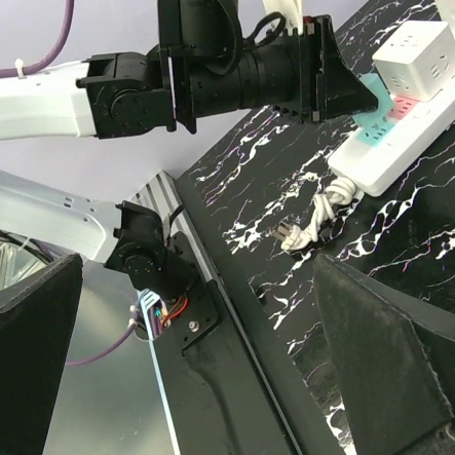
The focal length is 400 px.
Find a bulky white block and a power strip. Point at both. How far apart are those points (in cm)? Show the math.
Bulky white block: at (417, 60), depth ≈ 41.4 cm
Power strip: at (374, 156), depth ≈ 45.7 cm
Gap across the image ≈ 9.8 cm
Depth gap = 45.7 - 41.4 = 4.3 cm
Straight-line distance = sqrt(gap across the image^2 + depth gap^2) = sqrt(9.8^2 + 4.3^2) = 10.7 cm
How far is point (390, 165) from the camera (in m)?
0.44
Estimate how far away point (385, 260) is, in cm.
41.2
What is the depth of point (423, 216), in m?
0.41
